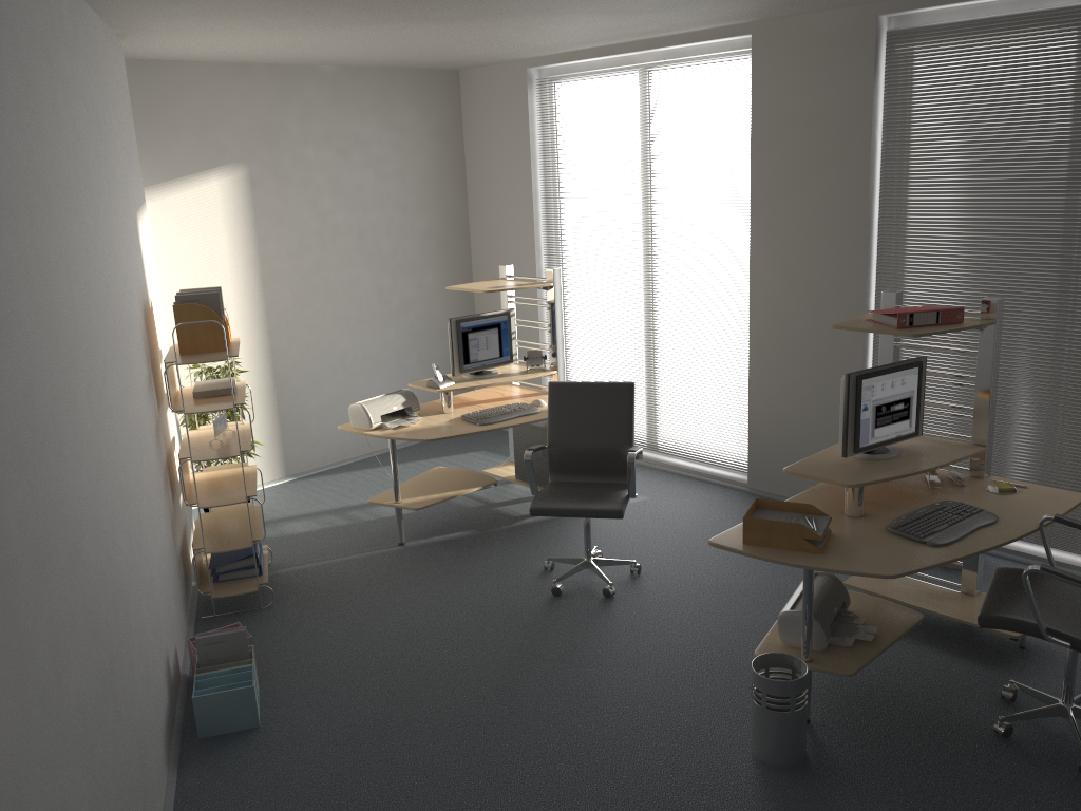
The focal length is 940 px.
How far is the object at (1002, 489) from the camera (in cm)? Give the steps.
Edge pixels: (986, 488), (1017, 487)
True span ≈ 13.8 cm
Span in the image = √((1017 − 986)² + (488 − 487)²) = 31 px
Distance from the camera = focal length × true span ÷ span in the image = 940 × 13.8 ÷ 31 = 418.5 cm
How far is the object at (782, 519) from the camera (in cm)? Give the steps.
Edge pixels: (744, 514), (828, 524)
True span ≈ 33.8 cm
Span in the image = √((828 − 744)² + (524 − 514)²) = 85 px
Distance from the camera = focal length × true span ÷ span in the image = 940 × 33.8 ÷ 85 = 373.8 cm
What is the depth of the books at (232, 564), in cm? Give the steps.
Edge pixels: (209, 568), (262, 557)
True span ≈ 30.2 cm
Span in the image = √((262 − 209)² + (568 − 557)²) = 54 px
Distance from the camera = focal length × true span ÷ span in the image = 940 × 30.2 ÷ 54 = 525.7 cm
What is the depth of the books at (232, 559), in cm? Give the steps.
Edge pixels: (208, 568), (261, 558)
True span ≈ 29.9 cm
Span in the image = √((261 − 208)² + (568 − 558)²) = 54 px
Distance from the camera = focal length × true span ÷ span in the image = 940 × 29.9 ÷ 54 = 520.5 cm
